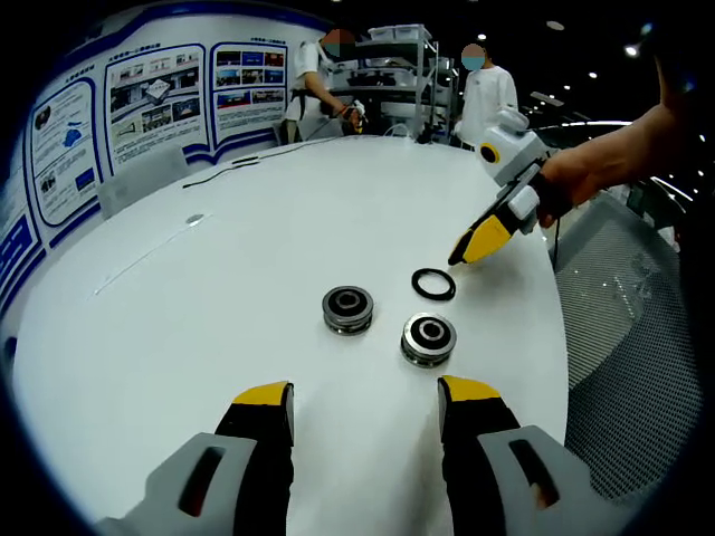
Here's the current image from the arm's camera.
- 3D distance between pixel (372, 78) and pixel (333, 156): 1.942 m
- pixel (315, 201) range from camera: 0.413 m
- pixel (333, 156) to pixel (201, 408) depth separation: 0.637 m
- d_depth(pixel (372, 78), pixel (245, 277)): 1.592 m
